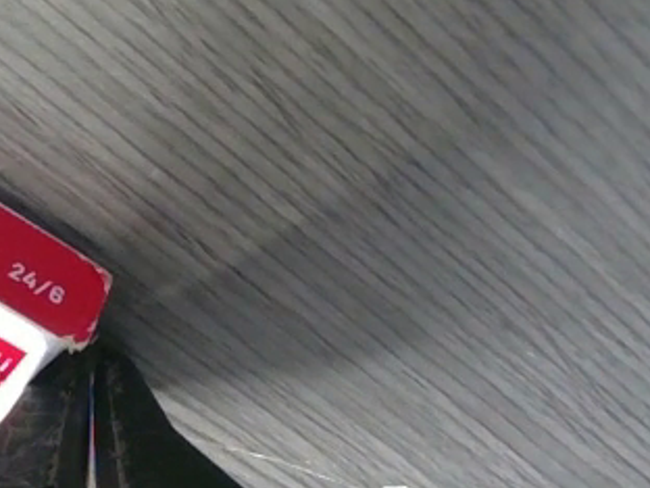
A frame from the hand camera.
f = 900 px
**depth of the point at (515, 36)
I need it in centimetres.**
10

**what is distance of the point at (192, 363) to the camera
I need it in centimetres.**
14

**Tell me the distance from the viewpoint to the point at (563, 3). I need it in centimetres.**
9

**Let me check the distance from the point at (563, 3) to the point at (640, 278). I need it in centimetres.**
4

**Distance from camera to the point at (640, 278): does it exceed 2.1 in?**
Yes.

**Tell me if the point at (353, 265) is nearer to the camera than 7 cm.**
No.

